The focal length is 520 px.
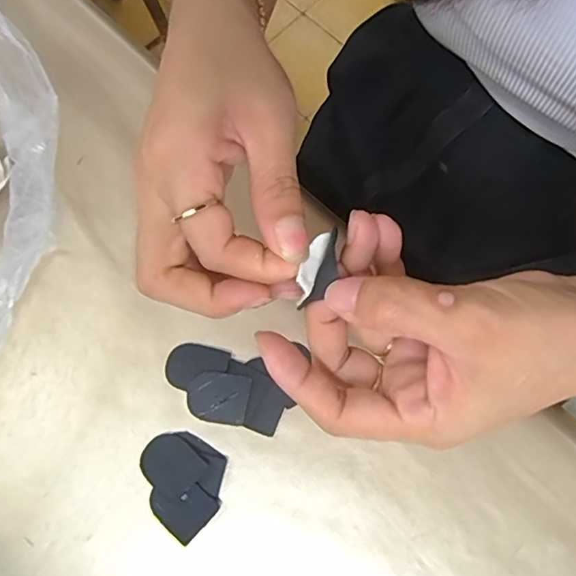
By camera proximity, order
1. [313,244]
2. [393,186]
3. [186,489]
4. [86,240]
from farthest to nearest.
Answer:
[393,186] > [86,240] > [186,489] > [313,244]

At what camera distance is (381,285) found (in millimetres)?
180

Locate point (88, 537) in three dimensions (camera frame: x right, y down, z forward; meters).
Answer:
(-0.106, 0.133, 0.276)

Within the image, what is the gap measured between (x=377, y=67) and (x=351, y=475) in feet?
1.088

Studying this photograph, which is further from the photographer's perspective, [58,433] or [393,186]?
[393,186]

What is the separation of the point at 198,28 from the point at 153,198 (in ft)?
0.231

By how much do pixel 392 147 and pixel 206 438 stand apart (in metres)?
0.257

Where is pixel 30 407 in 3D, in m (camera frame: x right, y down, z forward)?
(-0.144, 0.067, 0.291)

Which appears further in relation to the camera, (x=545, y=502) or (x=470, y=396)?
(x=545, y=502)

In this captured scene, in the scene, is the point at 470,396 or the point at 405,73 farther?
the point at 405,73

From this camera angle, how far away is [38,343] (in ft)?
0.987

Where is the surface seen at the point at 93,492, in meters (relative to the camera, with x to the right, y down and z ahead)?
(-0.106, 0.111, 0.282)

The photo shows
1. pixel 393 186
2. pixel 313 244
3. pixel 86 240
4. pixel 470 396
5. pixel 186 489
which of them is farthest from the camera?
pixel 393 186

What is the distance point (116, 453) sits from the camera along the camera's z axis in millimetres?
287

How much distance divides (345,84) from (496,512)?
359 millimetres

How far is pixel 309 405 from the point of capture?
193 millimetres

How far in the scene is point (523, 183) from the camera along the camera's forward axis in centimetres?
35.7

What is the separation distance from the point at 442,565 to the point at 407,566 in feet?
0.060

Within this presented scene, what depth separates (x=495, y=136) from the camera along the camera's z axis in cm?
35.9

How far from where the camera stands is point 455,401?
7.24 inches

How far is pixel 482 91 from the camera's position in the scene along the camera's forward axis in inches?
14.20

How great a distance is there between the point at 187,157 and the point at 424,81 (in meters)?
0.273

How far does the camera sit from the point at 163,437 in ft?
0.939
